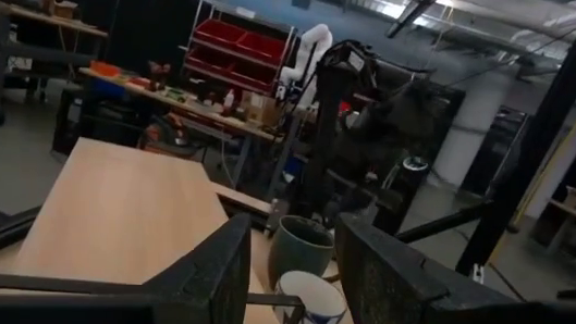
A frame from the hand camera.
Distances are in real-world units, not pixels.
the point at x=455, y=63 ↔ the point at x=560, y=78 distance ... 4.97 meters
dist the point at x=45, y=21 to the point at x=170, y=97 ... 1.46 meters
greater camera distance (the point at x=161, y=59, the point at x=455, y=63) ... The point at x=455, y=63
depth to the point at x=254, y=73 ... 3.71 meters
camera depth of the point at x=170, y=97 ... 3.04 meters
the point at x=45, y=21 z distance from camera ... 3.16 meters
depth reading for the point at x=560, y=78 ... 0.63 meters
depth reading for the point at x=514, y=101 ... 4.94 meters
